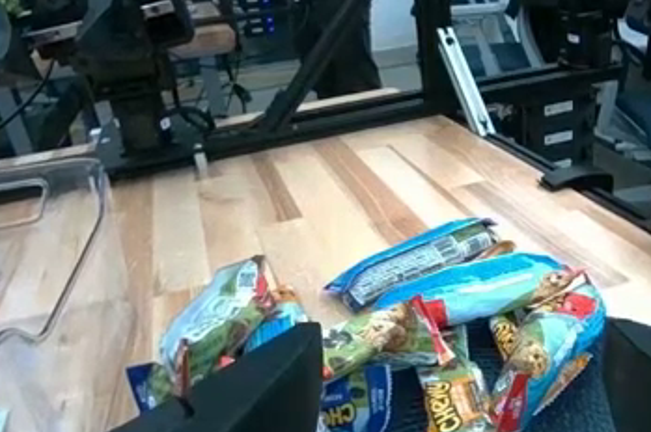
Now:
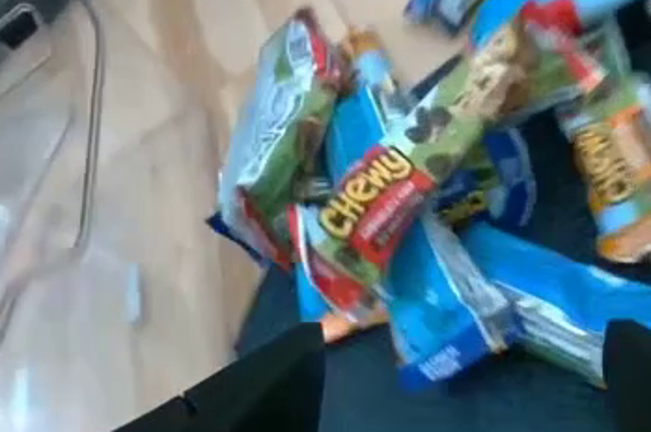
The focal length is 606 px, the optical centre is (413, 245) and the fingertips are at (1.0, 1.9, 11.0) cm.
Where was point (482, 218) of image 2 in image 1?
[346, 429]
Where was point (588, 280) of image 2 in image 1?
out of view
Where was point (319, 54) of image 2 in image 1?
[260, 287]
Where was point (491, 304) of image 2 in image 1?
out of view
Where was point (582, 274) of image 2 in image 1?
out of view
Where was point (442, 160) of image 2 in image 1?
[339, 361]
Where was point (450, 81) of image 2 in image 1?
[357, 320]
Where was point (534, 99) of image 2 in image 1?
[406, 351]
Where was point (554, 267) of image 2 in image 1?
out of view
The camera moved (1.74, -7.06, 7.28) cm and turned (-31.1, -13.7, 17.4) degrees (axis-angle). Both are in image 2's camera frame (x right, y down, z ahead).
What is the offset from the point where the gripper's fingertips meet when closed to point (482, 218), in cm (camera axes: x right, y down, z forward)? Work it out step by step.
Same point in image 1: (346, 429)
Lens distortion: small
Without the rotation = (346, 429) rotated by (31.1, 13.7, -17.4) degrees = (500, 84)
Disparity in y = 84 - 218 = -134 px
Pixels from centre = 84 - 245 = -161 px
Depth = (focal length * move down - pixels from centre * move ahead) / disparity = (606 * (-7.06) - (-161) * 7.28) / (-134) = (-4278.36 - (-1172.08)) / (-134) = -3106.28 / (-134) = 23.2 cm
Right of the camera = (x - centre x) * depth / focal length = (482 - 413) * 23.2 / 606 = 2.6 cm
Down from the camera = (y - centre y) * depth / focal length = (218 - 245) * 23.2 / 606 = -1.0 cm
From the fingertips = (right, down, depth) - fingertips = (2.6, -1.0, 23.2) - (1.0, 1.9, 11.0) = (1.6, -2.9, 12.2) cm
Between the fingers? no
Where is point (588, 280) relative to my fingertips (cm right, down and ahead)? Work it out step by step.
Same point in image 1: out of view, so can't triangulate
Estimated depth ≈ 19.4 cm
Right of the camera = (x - centre x) * depth / focal length = (588 - 413) * 19.4 / 606 = 5.6 cm
Down from the camera = (y - centre y) * depth / focal length = (280 - 245) * 19.4 / 606 = 1.1 cm
From the fingertips = (right, down, depth) - fingertips = (5.6, 1.1, 19.4) - (1.0, 1.9, 11.0) = (4.6, -0.8, 8.4) cm
Between the fingers? no
